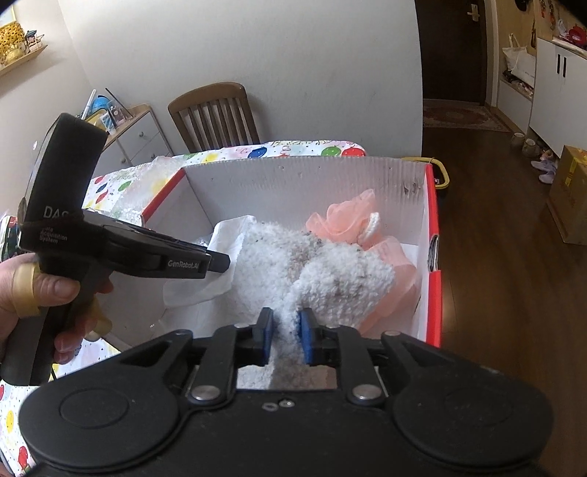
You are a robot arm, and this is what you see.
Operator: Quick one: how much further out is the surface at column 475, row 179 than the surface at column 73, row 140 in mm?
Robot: 1266
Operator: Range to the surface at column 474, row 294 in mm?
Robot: 947
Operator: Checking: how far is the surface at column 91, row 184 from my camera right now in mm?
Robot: 696
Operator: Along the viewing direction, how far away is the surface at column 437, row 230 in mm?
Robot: 161
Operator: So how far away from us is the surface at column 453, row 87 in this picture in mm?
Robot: 1976
